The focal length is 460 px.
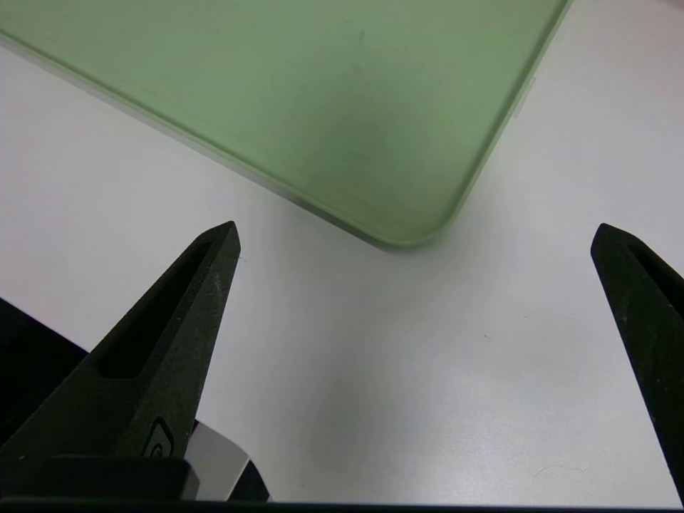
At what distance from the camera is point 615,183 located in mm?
269

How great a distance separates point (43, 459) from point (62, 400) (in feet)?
0.035

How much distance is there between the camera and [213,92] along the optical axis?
304 mm

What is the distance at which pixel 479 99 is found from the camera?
0.933ft

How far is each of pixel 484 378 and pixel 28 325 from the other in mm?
326

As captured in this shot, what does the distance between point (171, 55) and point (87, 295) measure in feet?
0.536

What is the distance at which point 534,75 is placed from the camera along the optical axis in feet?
0.933

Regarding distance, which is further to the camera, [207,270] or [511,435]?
[511,435]

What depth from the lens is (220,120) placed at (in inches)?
11.85

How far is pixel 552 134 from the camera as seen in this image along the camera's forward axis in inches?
10.93

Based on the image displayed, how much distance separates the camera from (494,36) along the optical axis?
289 mm

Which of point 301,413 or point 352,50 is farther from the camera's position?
point 352,50

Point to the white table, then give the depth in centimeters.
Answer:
(357, 399), 26.7 centimeters

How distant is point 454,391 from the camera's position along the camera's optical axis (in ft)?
0.856

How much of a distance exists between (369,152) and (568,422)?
196mm

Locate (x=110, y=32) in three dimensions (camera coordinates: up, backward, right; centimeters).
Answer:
(15.0, -31.9, -15.4)

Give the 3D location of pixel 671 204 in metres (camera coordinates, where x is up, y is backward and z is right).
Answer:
(0.031, -0.263, 0.198)

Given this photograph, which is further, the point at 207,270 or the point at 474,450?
the point at 474,450
